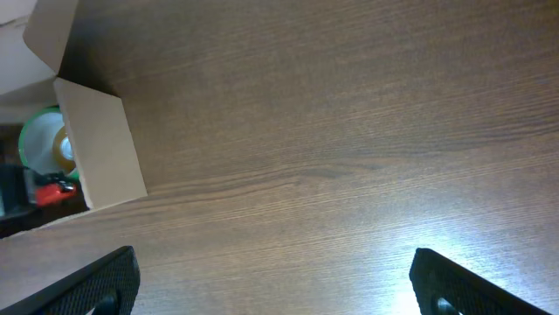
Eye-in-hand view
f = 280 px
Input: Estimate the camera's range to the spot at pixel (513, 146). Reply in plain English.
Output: The estimated depth of the spot at pixel (513, 146) from the camera is 0.332 m.
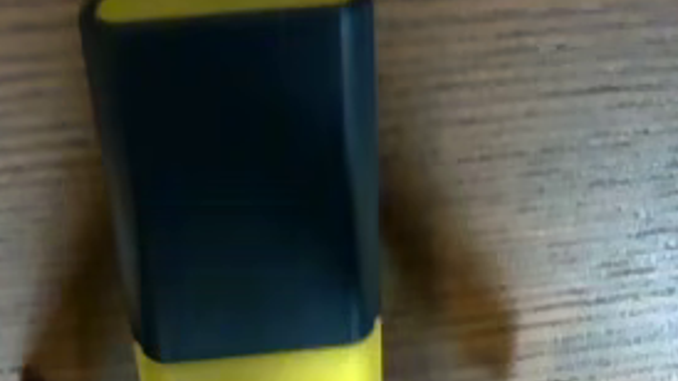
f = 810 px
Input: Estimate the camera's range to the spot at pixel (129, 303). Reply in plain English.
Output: The estimated depth of the spot at pixel (129, 303) from the camera is 0.075 m.
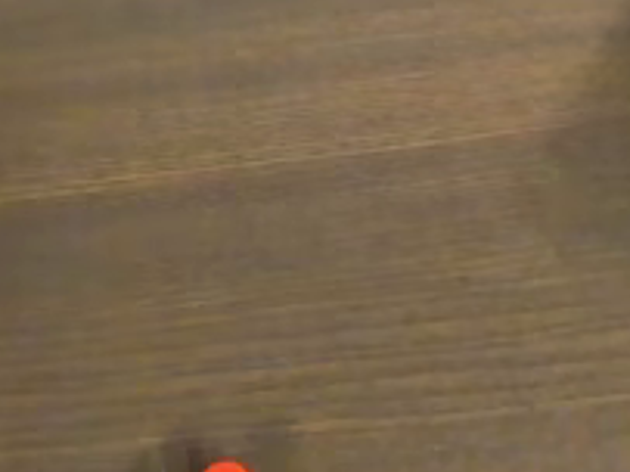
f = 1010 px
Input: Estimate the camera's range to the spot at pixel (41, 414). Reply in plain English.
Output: The estimated depth of the spot at pixel (41, 414) from the camera is 0.349 m.
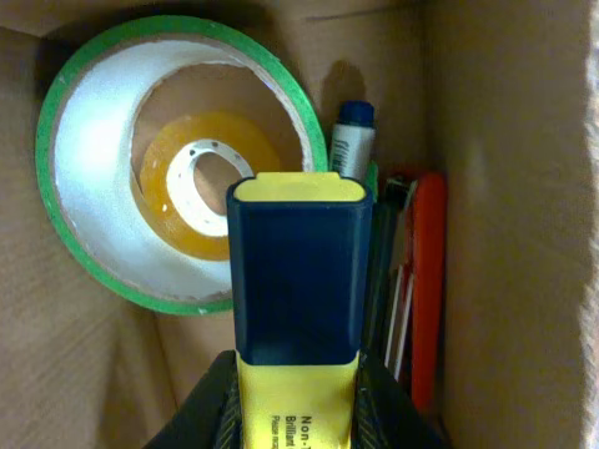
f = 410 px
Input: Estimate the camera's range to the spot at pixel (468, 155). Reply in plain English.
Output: The estimated depth of the spot at pixel (468, 155) from the camera is 0.124 m.
